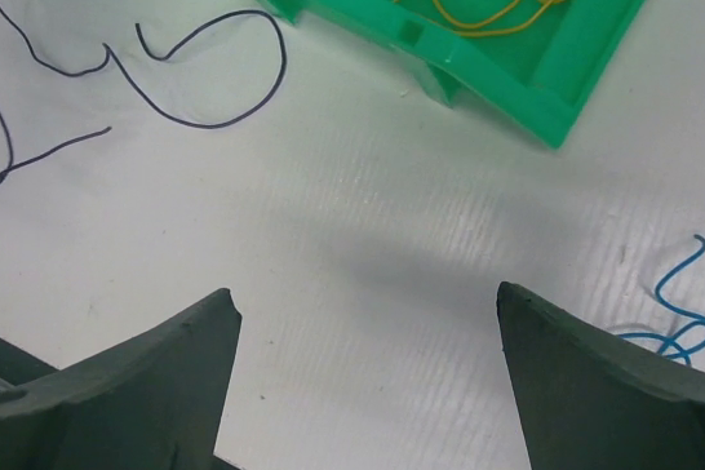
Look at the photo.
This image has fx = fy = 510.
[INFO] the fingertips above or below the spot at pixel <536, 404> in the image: above
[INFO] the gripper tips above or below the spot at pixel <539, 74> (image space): below
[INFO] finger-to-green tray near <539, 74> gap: 9.9 cm
